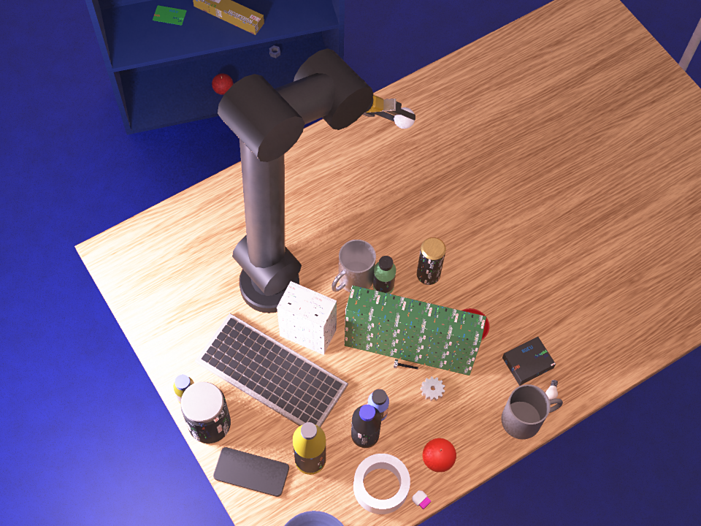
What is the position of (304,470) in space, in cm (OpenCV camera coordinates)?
(-9.1, 41.5, 216.6)

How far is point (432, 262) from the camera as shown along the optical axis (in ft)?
7.467

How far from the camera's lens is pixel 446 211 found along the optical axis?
96.97 inches

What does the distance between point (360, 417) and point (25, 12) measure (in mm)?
2067

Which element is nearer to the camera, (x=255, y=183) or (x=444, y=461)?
(x=255, y=183)

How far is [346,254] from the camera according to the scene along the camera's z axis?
235.0cm

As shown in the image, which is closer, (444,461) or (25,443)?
(444,461)

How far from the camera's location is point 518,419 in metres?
2.143

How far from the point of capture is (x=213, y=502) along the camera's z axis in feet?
9.206

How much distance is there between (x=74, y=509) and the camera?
2792 mm

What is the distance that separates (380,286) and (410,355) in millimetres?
166

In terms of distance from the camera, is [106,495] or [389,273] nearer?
[389,273]

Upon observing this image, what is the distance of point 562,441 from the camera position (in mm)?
2894

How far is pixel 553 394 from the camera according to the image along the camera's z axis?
225.0 centimetres

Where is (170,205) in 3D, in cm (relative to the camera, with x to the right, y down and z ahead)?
(-40.9, -13.0, 245.7)

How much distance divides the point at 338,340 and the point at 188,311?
1.091ft

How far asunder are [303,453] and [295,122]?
661mm
